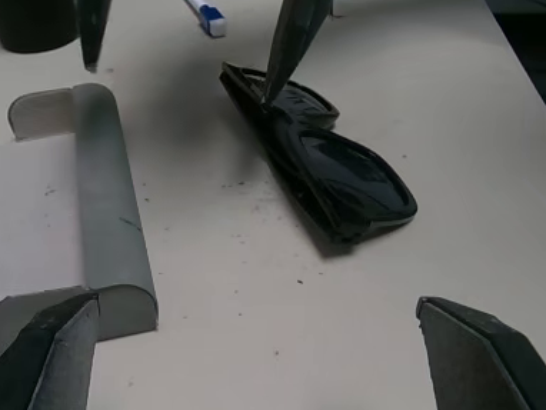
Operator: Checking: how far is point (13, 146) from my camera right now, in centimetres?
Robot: Around 28.9 centimetres.
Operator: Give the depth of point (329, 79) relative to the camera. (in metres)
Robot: Around 0.338 metres.
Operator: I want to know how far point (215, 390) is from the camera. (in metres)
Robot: Around 0.172 metres.
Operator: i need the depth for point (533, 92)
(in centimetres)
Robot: Around 31.6 centimetres.
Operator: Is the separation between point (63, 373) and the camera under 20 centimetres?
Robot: Yes.
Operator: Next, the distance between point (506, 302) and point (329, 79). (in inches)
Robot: Around 7.1 inches.
